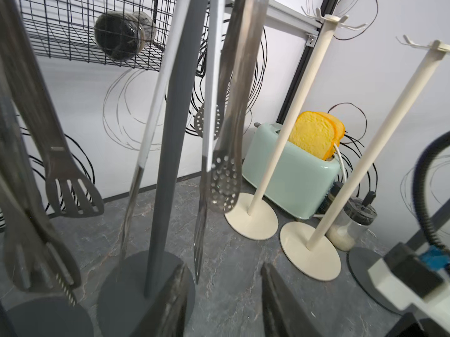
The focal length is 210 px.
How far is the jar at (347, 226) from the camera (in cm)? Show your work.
Actual size ≈ 11.8 cm
Edge pixels: (334, 245), (364, 205)
Apparent size = √((364 − 334)² + (245 − 205)²) = 50 px
Depth = focal length × actual size ÷ apparent size = 210 × 11.8 ÷ 50 = 49.6 cm
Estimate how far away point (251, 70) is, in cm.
13.0
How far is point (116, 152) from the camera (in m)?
0.452
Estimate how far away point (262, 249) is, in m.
0.448
